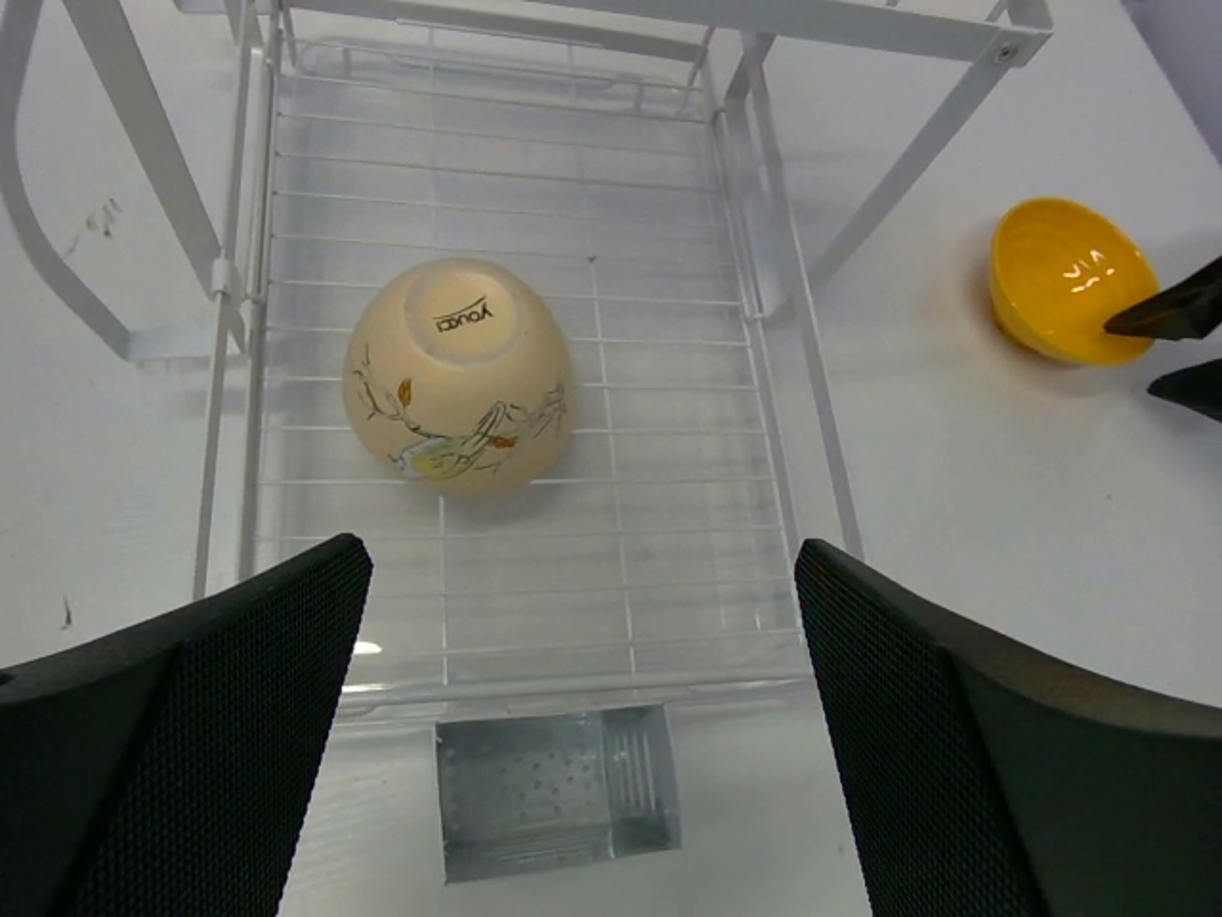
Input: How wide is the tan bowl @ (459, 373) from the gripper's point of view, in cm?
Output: 10.1 centimeters
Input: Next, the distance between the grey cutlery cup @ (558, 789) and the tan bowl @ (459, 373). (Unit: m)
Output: 0.205 meters
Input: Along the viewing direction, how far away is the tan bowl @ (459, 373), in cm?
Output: 30.8 centimeters
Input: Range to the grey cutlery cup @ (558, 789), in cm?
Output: 36.1 centimeters
